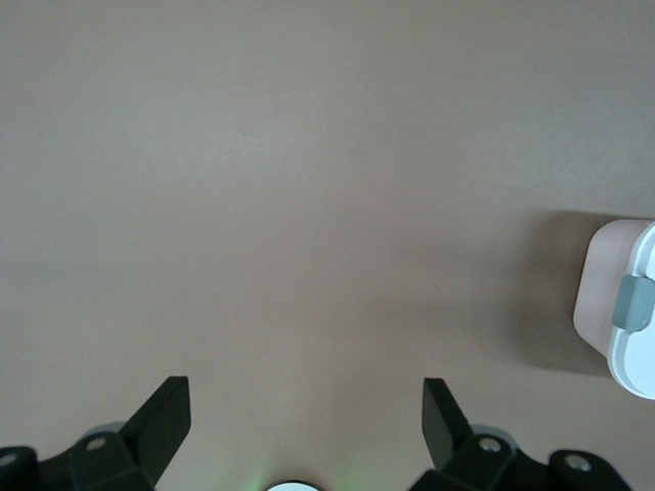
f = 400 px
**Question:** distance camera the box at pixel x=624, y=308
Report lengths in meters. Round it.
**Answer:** 0.47 meters

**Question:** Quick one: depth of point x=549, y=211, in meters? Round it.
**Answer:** 0.60 meters

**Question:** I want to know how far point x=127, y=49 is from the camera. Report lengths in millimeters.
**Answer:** 590 millimeters

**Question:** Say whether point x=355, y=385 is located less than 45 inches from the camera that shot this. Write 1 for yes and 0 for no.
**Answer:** 1

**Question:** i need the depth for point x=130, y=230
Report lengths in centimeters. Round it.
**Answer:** 64 centimeters

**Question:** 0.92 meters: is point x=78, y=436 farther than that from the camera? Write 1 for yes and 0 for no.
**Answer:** 0

